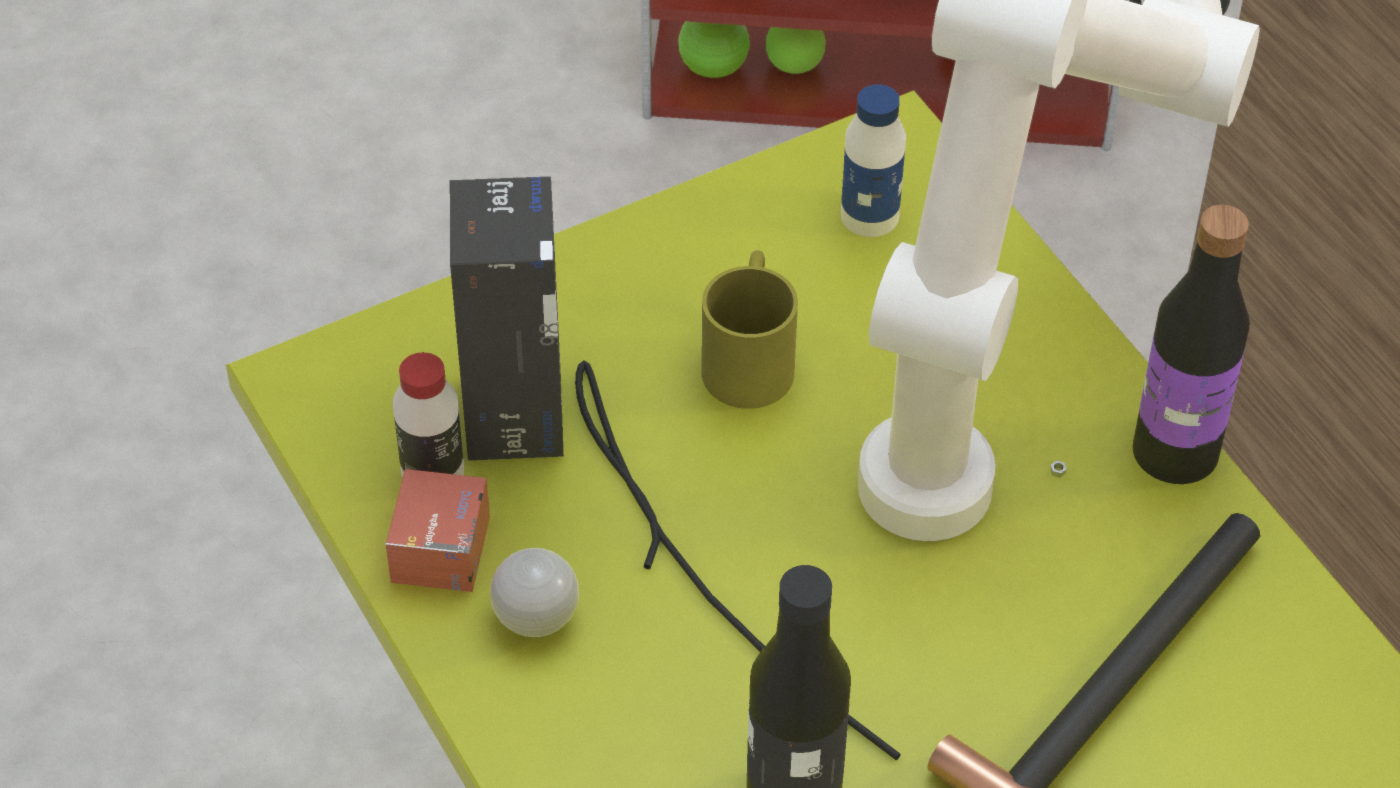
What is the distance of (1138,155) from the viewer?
329.8 centimetres

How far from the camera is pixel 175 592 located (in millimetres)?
2895

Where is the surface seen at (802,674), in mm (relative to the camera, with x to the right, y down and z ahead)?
(59, 163, 1657)

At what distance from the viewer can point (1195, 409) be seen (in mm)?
1901

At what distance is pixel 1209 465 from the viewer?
1.958m

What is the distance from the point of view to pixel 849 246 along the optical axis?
2.103 m

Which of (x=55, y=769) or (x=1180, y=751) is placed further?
(x=55, y=769)

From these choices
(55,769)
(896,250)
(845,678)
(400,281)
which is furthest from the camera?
(400,281)

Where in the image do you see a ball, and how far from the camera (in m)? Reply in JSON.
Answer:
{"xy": [534, 592], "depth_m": 1.837}

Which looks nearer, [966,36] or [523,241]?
[966,36]

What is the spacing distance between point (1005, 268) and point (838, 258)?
12.2 centimetres

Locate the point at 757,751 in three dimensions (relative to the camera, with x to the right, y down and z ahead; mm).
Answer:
(35, 215, 1723)

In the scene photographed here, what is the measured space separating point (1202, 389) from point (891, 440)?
208 millimetres

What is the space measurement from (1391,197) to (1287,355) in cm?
27.1

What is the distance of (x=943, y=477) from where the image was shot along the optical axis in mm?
1906

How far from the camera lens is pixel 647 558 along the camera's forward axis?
191.4cm

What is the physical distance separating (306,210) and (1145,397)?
1518 mm

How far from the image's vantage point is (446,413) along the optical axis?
6.229 ft
